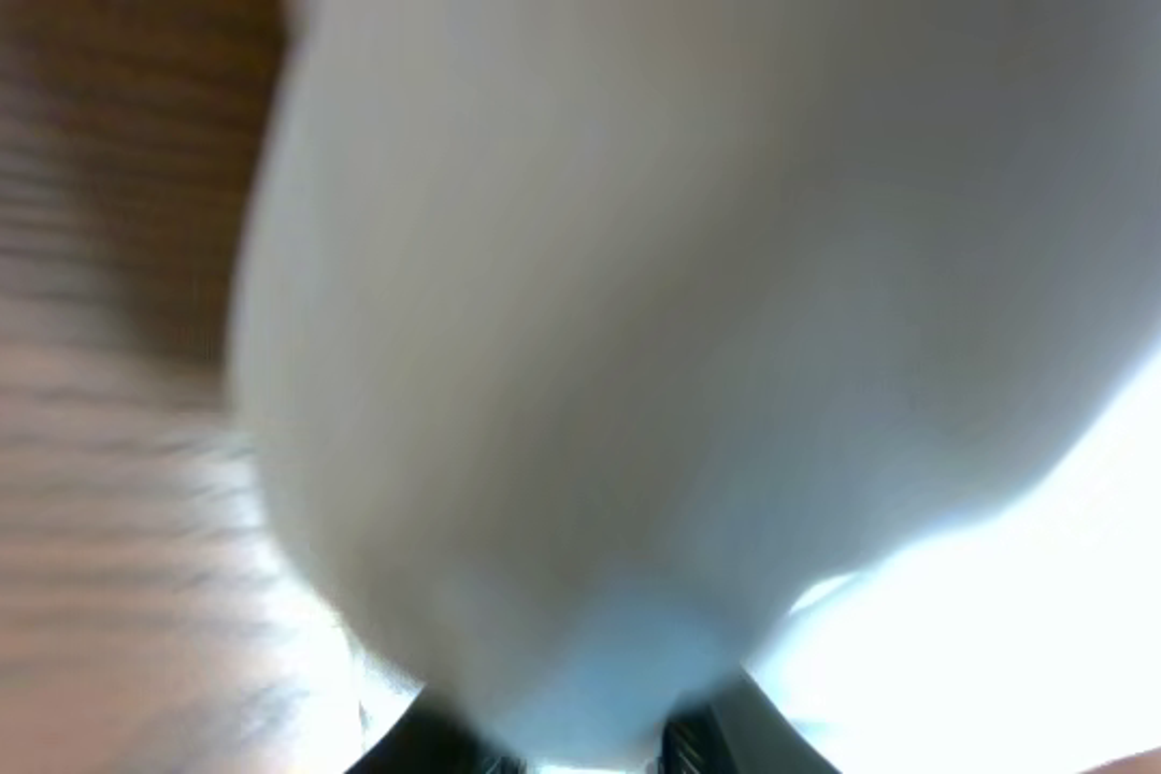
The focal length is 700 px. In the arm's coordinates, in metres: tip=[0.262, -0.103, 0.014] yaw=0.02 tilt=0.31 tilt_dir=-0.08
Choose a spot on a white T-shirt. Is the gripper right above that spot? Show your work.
White T-shirt: at (714, 323)
Going straight down, the gripper lands at: (534, 510)
Error right in the image ≈ 0.030 m
Error up in the image ≈ 0.031 m
Image right, in the arm's axes = (cos(yaw), sin(yaw)) = (cos(0.02), sin(0.02)) = (1.000, 0.020)
Image up, in the arm's axes = (-sin(yaw), cos(yaw)) = (-0.020, 1.000)
Move = error right · image right + error up · image up = 0.030 · (1.000, 0.020) + 0.031 · (-0.020, 1.000) = (0.029, 0.032) m
Goal = tip + move = (0.262, -0.103) + (0.029, 0.032) = (0.291, -0.071) m
Length of the move = √(0.029² + 0.032²) = 0.043 m
Lined up (within 0.02 m)? 0.043 ≥ 0.02, so no
